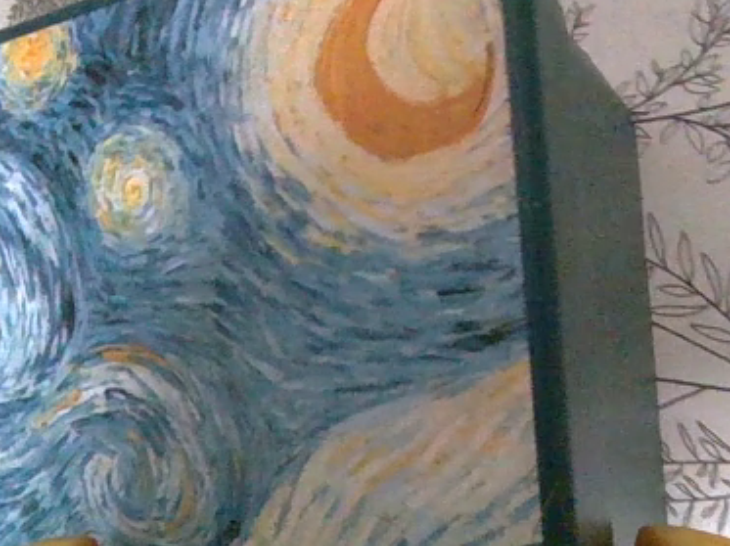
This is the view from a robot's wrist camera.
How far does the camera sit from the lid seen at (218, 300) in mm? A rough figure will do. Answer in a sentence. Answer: The range from the camera to the lid seen at (218, 300) is 86 mm.
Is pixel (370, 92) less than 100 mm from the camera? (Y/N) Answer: Y.
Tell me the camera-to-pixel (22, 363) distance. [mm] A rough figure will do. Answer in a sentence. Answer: In this image, the depth of pixel (22, 363) is roughly 102 mm.
